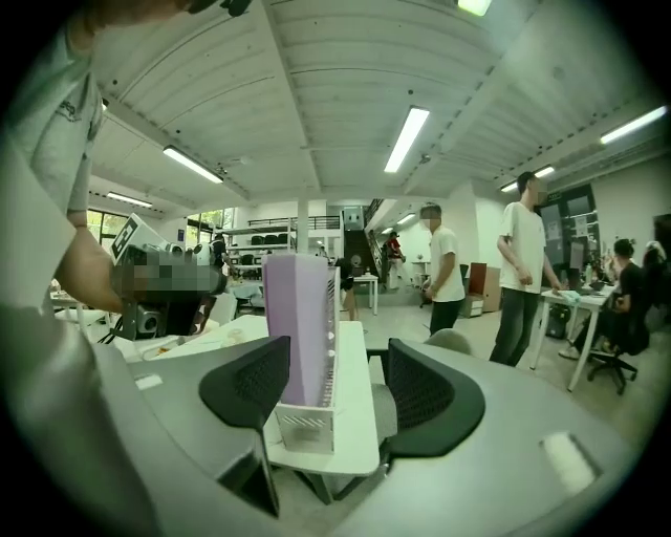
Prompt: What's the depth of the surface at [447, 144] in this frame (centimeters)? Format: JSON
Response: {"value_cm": 168}

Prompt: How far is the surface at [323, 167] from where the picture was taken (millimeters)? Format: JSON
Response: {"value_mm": 2818}

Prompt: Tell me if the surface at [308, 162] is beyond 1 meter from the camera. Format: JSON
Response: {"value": true}

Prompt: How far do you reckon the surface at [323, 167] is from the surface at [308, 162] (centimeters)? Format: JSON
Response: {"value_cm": 55}

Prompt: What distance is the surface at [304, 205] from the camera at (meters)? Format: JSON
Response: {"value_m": 3.70}

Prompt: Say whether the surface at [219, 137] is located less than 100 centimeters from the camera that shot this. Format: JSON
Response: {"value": false}

